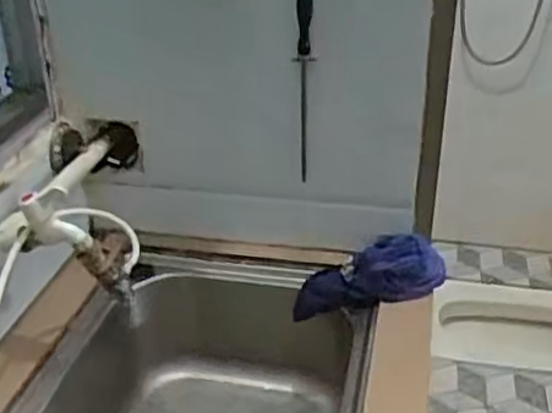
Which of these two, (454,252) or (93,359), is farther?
(454,252)

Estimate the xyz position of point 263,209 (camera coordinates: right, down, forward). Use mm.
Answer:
(-17, 4, 1027)

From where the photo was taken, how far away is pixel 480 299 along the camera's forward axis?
2.25 metres

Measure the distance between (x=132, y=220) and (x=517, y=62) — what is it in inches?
51.70

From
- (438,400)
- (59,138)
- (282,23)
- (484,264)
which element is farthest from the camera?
(484,264)

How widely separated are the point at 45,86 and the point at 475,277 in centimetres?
168.3

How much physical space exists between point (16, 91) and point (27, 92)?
1.5 centimetres

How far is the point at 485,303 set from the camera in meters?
2.24

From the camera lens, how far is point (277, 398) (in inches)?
40.18

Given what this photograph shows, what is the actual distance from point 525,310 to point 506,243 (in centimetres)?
21.4

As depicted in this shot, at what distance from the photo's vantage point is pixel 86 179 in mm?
1016

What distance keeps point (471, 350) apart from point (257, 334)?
1215 mm

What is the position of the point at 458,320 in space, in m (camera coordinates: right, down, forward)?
(0.540, 0.339, 2.189)

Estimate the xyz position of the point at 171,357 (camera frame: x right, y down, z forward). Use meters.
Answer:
(-0.146, 0.212, 1.022)

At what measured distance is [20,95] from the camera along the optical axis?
955 millimetres

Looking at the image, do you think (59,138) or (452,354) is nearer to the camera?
(59,138)

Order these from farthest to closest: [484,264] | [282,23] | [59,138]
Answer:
[484,264] > [59,138] > [282,23]

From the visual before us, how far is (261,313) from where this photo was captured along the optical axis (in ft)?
3.29

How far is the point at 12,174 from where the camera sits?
34.43 inches

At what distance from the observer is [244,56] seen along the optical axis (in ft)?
3.06

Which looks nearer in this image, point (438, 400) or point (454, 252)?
point (438, 400)

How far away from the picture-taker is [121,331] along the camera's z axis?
3.264ft

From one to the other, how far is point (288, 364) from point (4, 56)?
56.3cm
